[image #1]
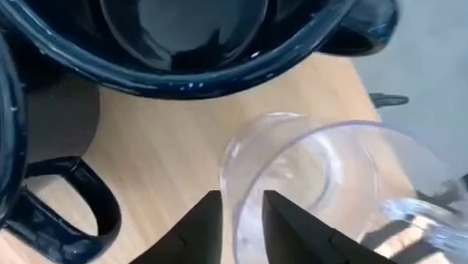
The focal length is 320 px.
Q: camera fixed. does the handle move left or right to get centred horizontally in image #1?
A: left
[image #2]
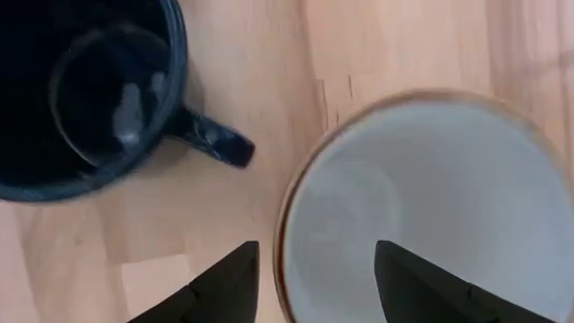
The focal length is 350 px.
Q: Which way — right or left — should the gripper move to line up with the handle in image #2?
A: left
